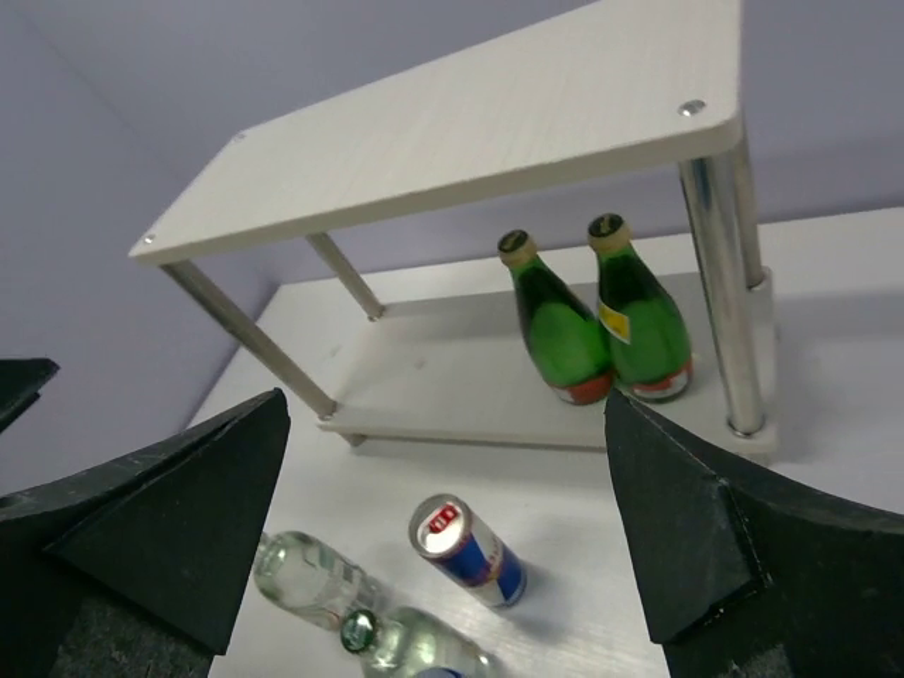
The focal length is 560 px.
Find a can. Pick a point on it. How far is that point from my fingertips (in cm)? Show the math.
Where the fingertips would meet: at (443, 405), depth ≈ 14.9 cm
Can: at (466, 551), depth ≈ 41.9 cm
Forward = object depth − fingertip depth = 41.9 − 14.9 = 27.0 cm
Right of the fingertips ≈ 0.8 cm
Down from the fingertips ≈ 14.4 cm
Total distance = √(forward² + right² + down²) = √(27.0² + 0.8² + 14.4²) = 30.6 cm
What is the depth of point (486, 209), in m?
0.785
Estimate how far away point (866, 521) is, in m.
0.064
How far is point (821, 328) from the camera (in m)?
0.536
